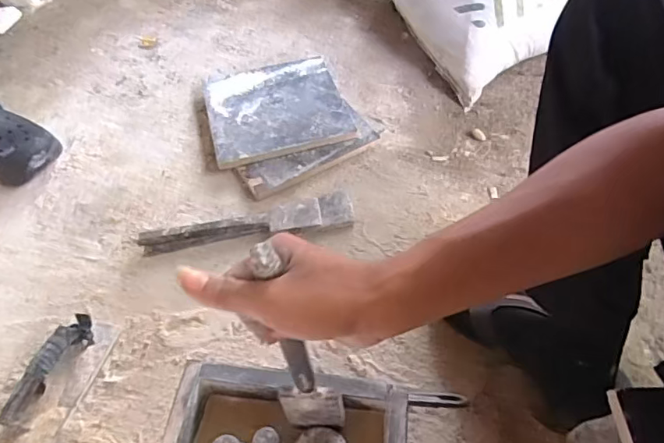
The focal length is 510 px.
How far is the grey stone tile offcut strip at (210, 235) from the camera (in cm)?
80.3
